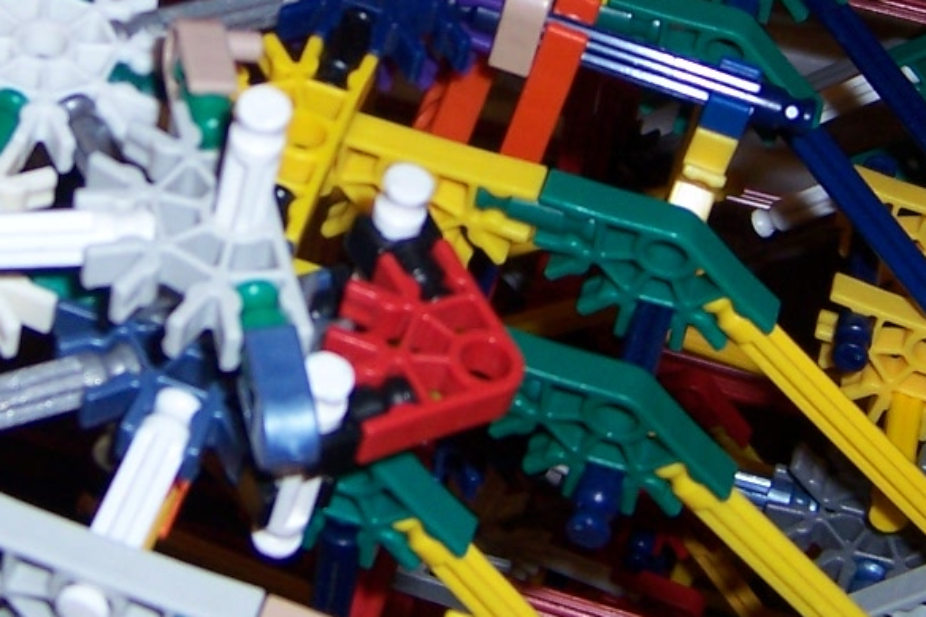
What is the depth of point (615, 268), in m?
0.315
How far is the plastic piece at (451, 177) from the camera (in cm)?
33.9
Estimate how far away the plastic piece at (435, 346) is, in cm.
28.4
